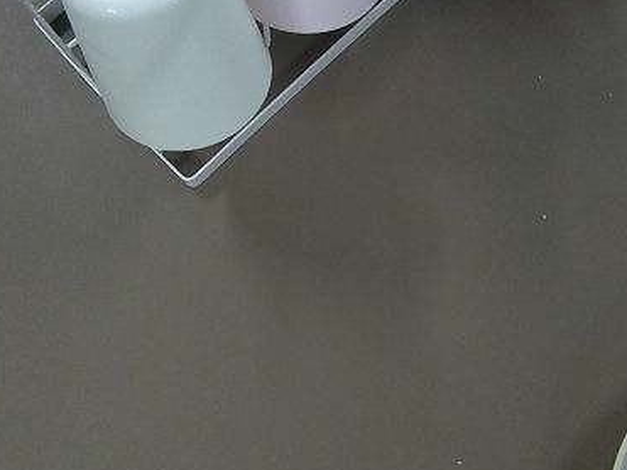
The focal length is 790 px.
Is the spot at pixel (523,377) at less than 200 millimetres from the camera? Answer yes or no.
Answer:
No.
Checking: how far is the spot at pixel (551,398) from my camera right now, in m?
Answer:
The camera is separated from the spot at pixel (551,398) by 0.396 metres.
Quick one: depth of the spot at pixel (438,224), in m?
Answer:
Seen from the camera, the spot at pixel (438,224) lies at a depth of 0.415 metres.
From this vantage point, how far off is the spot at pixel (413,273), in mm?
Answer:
The spot at pixel (413,273) is at a depth of 411 millimetres.
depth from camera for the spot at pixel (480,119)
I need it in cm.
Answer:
The spot at pixel (480,119) has a depth from the camera of 42.5 centimetres.
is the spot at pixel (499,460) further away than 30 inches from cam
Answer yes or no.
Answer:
No.
